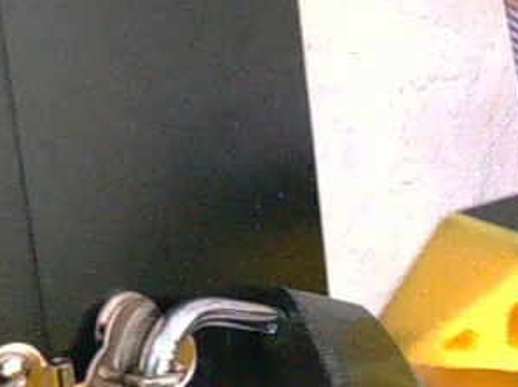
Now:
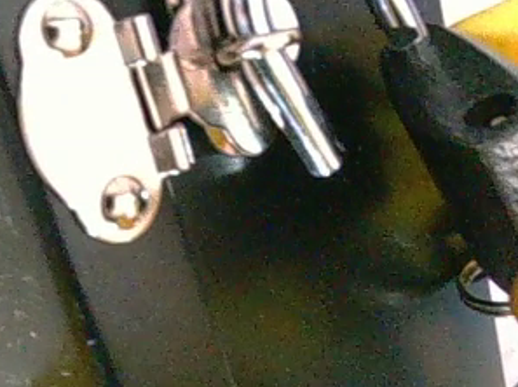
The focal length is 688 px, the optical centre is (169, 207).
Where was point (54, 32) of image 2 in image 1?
moved
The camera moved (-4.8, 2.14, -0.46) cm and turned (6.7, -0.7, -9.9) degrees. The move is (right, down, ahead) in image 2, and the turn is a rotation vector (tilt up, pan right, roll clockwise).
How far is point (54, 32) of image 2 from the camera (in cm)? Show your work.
Match in image 1: it moved, so can't triangulate
Depth by eye ≈ 6.0 cm
